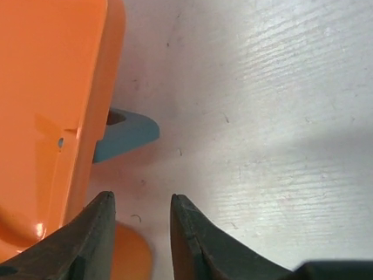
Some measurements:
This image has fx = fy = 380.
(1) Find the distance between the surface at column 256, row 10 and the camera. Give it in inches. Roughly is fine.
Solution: 8 in
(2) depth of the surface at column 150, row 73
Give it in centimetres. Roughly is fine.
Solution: 25 cm
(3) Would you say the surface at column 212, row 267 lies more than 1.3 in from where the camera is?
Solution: yes
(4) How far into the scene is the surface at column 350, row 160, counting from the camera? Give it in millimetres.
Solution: 209 mm
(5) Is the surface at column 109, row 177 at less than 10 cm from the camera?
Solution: no
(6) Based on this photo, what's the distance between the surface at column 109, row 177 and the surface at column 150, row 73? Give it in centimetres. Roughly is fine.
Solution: 8 cm
